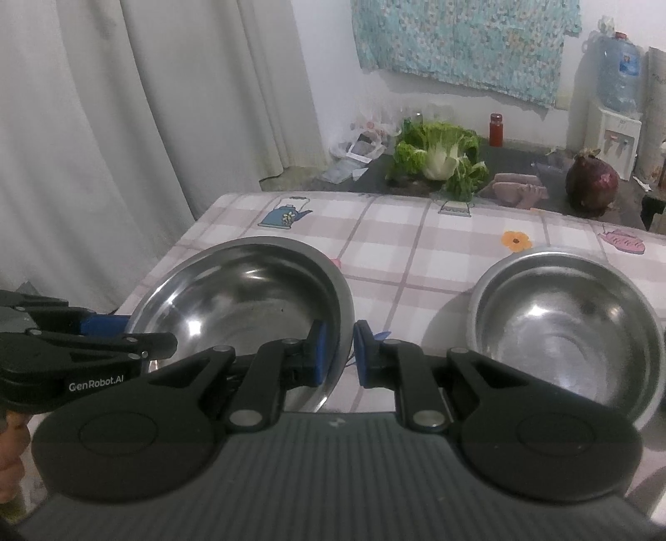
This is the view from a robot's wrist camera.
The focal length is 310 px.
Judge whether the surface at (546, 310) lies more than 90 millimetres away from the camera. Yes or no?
Yes.

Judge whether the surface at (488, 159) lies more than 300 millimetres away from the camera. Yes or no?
Yes.

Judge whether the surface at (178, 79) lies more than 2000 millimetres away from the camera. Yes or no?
No.

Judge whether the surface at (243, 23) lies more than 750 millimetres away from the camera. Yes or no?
Yes.

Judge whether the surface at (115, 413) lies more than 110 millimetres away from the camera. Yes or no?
No.

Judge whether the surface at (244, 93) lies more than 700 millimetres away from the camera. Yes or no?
Yes.

